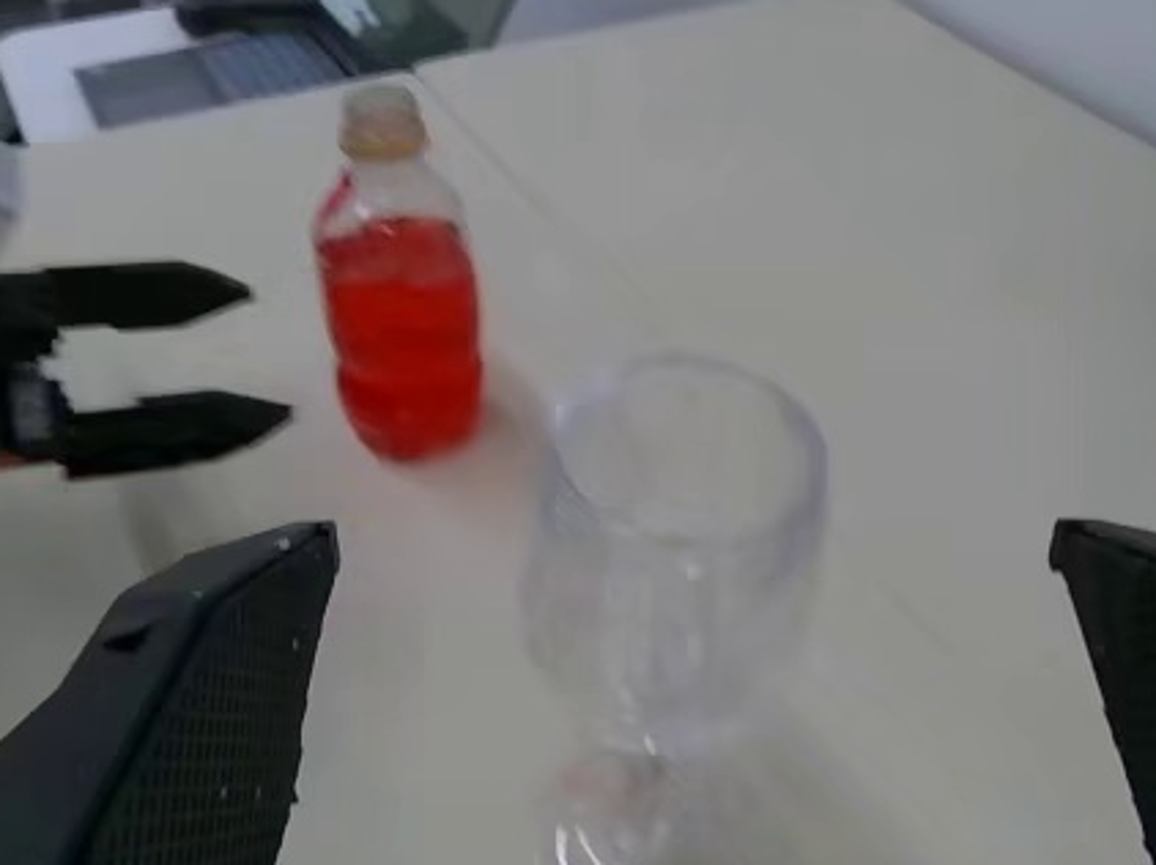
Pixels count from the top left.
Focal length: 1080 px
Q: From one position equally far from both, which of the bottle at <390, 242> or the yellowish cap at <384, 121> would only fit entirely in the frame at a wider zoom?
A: the bottle
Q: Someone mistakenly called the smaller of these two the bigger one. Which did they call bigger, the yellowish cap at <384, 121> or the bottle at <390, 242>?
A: the yellowish cap
